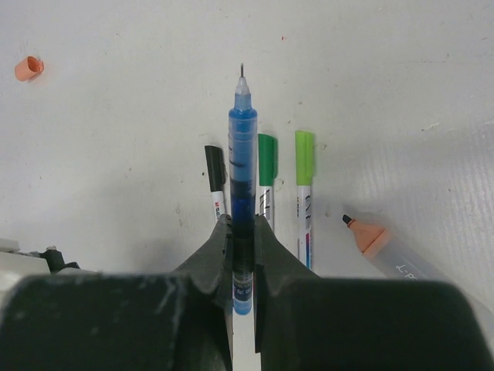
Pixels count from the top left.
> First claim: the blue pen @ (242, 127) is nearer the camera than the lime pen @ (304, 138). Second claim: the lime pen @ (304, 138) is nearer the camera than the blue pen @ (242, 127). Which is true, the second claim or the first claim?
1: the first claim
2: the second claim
1
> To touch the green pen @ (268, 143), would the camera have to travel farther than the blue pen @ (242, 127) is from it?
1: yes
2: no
1
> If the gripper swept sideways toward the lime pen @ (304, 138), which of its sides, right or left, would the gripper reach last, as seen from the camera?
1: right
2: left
1
